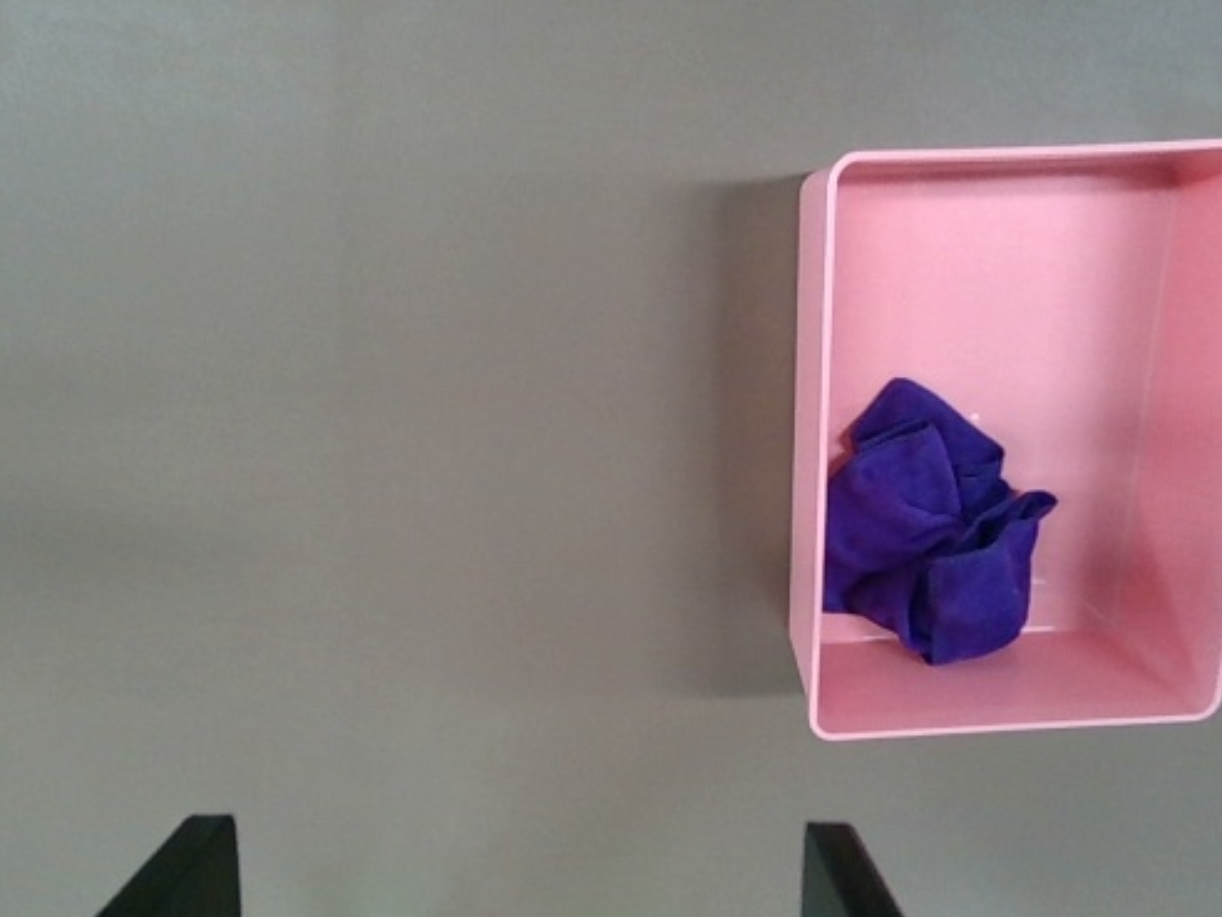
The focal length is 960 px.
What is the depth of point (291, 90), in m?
0.529
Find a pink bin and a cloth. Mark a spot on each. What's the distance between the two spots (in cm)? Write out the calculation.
Pink bin: pixel (1094, 296), depth ≈ 58.1 cm
Cloth: pixel (927, 528), depth ≈ 59.7 cm
Difference across the image ≈ 17.1 cm
Depth difference = 59.7 - 58.1 = 1.6 cm
Straight-line distance = sqrt(difference across the image^2 + depth difference^2) = sqrt(17.1^2 + 1.6^2) = 17.2 cm
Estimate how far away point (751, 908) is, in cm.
72.1
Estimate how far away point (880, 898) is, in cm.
12.4
